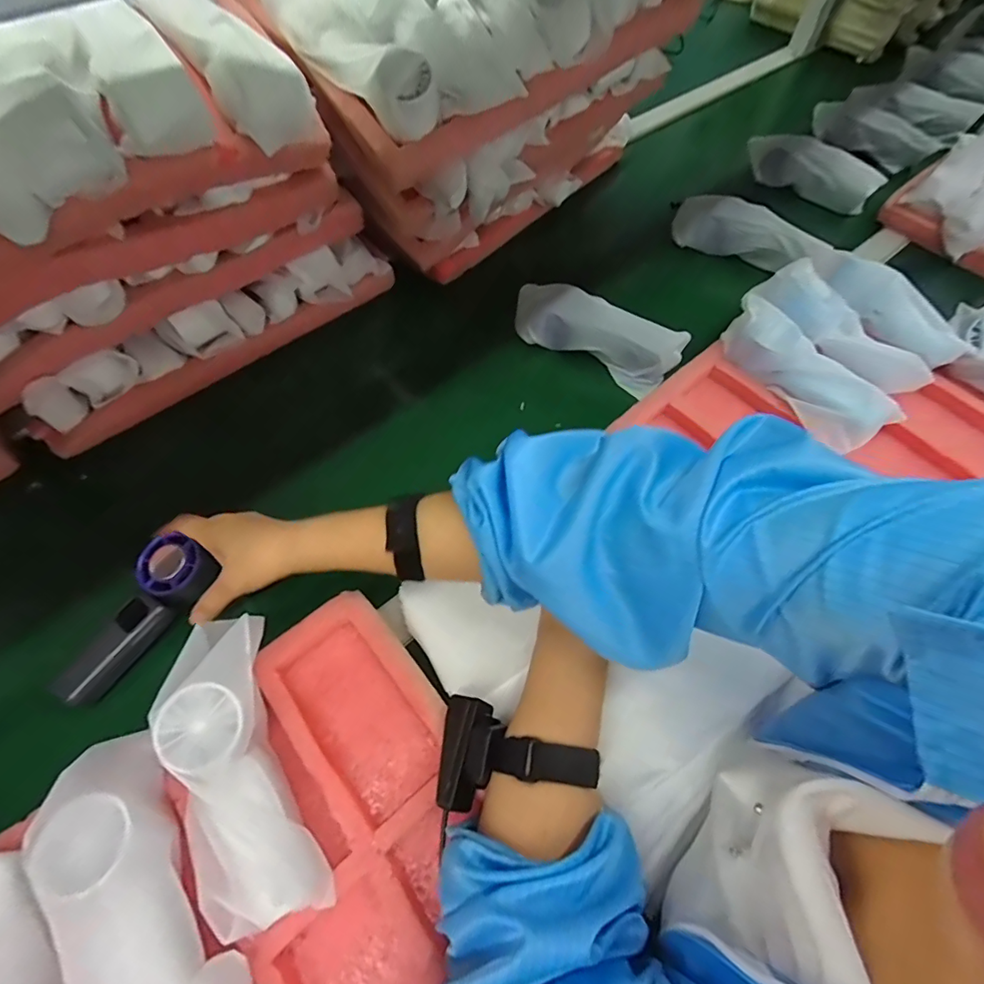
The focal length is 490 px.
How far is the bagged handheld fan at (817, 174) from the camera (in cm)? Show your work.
Endpoints: (747, 143), (875, 192)
True size ≈ 21.1 cm
Apparent size = √((875 − 747)² + (192 − 143)²) = 137 px
Distance = focal length × true size ÷ apparent size = 490 × 21.1 ÷ 137 = 75.5 cm
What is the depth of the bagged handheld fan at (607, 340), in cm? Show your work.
Endpoints: (516, 302), (676, 366)
True size ≈ 20.3 cm
Apparent size = √((676 − 516)² + (366 − 302)²) = 172 px
Distance = focal length × true size ÷ apparent size = 490 × 20.3 ÷ 172 = 57.8 cm
